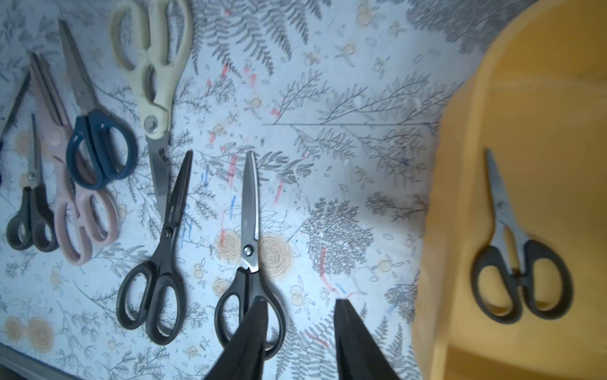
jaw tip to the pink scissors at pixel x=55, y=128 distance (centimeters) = 29.8
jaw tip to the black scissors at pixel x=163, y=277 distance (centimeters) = 16.7
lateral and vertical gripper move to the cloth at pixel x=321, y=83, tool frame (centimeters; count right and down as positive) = 1.6, -8.2
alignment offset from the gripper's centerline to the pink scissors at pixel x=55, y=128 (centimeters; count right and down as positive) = -25.1, -4.3
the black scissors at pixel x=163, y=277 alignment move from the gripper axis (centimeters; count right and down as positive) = -12.9, 6.9
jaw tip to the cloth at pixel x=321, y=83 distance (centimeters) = 15.7
